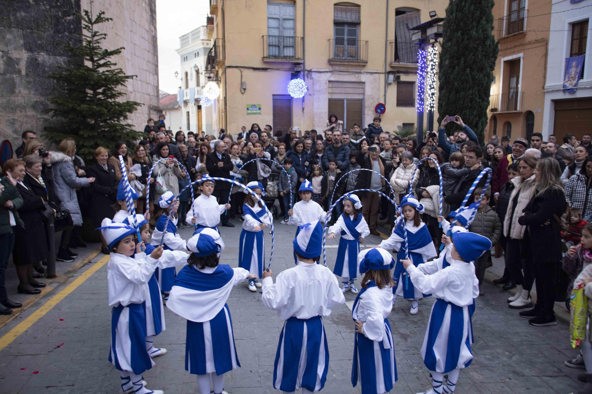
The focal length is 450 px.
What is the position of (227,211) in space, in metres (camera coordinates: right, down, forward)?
(-1.86, 0.40, 12.06)

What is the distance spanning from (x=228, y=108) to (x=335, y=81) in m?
5.87

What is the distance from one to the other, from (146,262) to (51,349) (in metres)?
2.05

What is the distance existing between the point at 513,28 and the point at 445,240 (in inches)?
927

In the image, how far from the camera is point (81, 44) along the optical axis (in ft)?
35.2

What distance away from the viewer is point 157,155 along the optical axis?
11.9 meters

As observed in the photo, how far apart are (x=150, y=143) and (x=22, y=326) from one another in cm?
788

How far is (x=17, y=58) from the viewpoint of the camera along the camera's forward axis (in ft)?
33.3

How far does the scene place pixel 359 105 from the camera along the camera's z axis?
24094mm

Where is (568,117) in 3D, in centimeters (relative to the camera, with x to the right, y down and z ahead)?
(1287, -378, 2108)

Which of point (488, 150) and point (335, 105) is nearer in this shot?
point (488, 150)

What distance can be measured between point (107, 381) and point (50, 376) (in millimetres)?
610

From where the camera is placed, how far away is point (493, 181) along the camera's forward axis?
9.08 m

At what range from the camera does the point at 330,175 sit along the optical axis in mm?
11945

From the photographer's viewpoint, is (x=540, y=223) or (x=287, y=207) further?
(x=287, y=207)

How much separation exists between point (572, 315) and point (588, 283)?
432 mm

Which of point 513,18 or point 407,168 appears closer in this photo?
point 407,168

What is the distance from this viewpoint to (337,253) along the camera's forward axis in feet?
27.3

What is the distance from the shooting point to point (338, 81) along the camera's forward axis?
23.6m

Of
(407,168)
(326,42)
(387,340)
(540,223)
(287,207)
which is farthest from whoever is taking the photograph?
(326,42)

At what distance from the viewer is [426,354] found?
4.42 m

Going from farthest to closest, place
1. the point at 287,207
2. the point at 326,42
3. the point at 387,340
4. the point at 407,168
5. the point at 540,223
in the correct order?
the point at 326,42 > the point at 287,207 > the point at 407,168 > the point at 540,223 > the point at 387,340

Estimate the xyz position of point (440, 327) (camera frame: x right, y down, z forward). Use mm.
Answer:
(1439, 1302, 4426)
